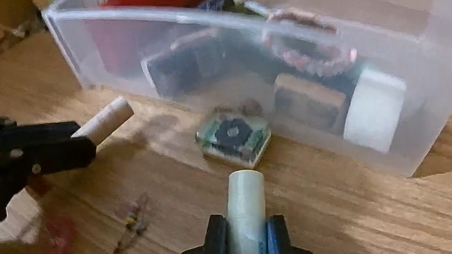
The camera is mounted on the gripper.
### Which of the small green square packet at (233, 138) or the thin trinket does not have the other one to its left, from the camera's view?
the thin trinket

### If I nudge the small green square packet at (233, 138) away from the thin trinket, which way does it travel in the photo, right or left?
right

